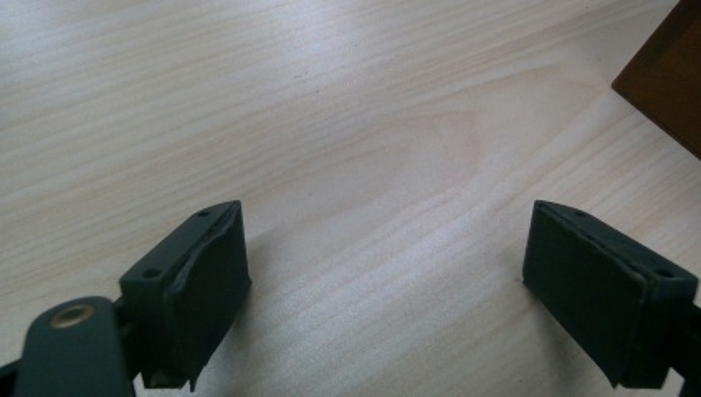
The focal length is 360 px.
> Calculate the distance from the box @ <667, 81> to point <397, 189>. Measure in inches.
Roughly 3.9 inches.
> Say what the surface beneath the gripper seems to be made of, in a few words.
Light wood or wood-look laminate
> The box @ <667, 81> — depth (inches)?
Roughly 4.8 inches.
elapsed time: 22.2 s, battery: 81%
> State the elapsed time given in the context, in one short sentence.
The elapsed time is 22.2 s.
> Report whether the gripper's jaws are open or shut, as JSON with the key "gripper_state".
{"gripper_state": "open"}
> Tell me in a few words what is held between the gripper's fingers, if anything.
Nothing, it's empty
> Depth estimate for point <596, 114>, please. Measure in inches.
Roughly 5.2 inches.
